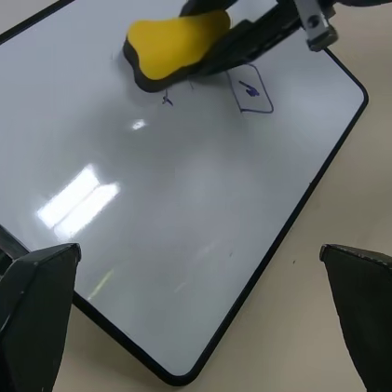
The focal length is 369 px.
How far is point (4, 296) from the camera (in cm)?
6.7
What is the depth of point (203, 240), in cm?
20.9
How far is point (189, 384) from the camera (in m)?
0.192
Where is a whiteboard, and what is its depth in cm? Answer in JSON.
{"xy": [155, 233], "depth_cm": 19.9}
